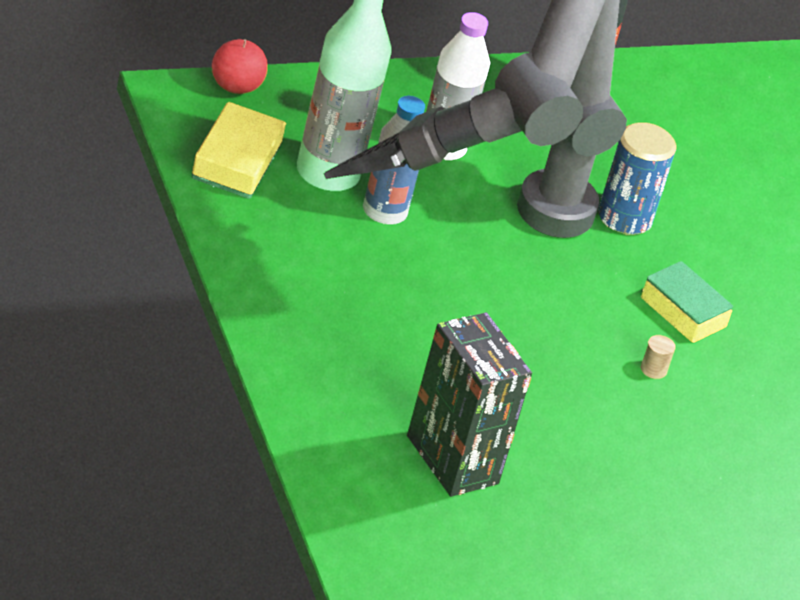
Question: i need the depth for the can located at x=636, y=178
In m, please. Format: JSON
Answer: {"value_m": 4.19}

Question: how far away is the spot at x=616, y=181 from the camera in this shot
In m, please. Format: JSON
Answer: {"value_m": 4.21}

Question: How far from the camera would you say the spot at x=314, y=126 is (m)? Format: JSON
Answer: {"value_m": 4.16}

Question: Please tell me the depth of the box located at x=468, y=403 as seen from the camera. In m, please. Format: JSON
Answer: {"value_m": 3.79}

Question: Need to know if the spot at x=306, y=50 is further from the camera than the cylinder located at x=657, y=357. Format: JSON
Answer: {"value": true}

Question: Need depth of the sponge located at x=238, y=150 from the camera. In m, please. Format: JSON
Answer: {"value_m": 4.17}

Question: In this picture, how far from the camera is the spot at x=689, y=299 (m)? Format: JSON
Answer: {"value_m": 4.13}

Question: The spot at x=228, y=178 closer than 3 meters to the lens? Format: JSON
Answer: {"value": false}

